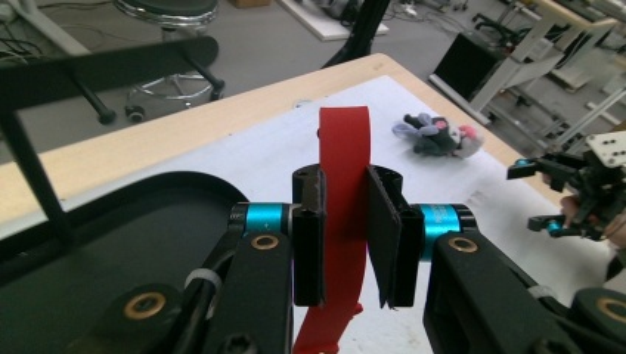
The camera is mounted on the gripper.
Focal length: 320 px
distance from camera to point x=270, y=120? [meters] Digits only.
0.481
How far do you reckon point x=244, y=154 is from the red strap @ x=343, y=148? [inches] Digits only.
13.4
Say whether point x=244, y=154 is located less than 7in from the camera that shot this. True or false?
False
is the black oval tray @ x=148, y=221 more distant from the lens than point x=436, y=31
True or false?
False
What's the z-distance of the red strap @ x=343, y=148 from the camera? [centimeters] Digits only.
9.8
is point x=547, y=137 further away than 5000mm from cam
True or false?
False
